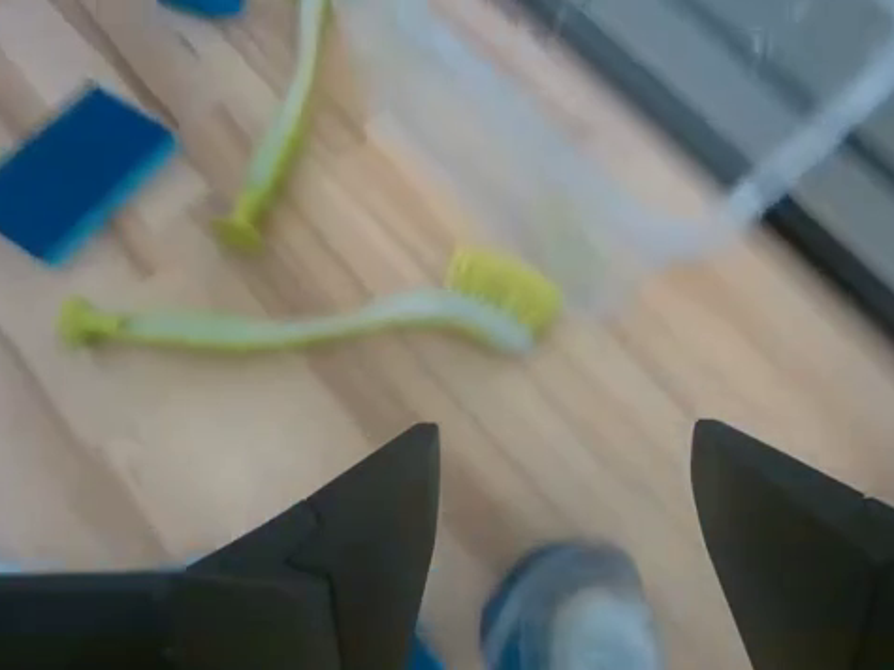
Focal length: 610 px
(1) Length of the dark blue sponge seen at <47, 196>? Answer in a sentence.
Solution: The estimate for the length of the dark blue sponge seen at <47, 196> is 10.3 cm.
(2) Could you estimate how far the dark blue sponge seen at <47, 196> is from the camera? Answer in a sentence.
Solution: Along the camera's viewing axis, the dark blue sponge seen at <47, 196> is 34.7 cm out.
